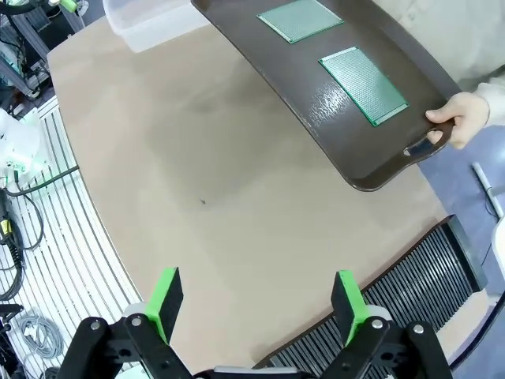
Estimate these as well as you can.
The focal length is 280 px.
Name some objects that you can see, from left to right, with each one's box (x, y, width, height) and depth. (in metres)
1. coiled gray cable: [17, 316, 47, 43], 0.528 m
2. clear plastic container: [103, 0, 105, 52], 0.477 m
3. black ridged rack: [256, 216, 231, 163], 0.454 m

